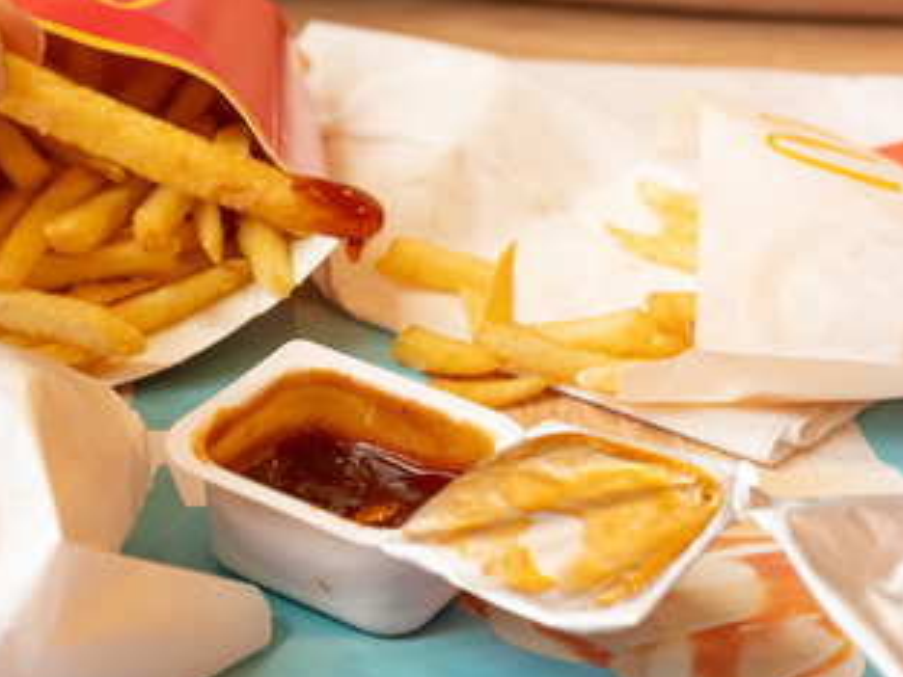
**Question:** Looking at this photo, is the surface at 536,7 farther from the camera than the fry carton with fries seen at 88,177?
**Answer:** Yes.

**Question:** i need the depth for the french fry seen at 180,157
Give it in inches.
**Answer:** 15.4 in.

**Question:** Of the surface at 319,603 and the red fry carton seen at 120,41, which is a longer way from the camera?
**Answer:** The red fry carton seen at 120,41.

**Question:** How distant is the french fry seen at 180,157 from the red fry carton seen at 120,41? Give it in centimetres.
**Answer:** 3.7 cm.

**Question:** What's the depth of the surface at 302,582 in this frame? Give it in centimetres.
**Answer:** 34.7 cm.

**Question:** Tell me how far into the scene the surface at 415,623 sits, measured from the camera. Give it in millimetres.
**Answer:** 344 mm.

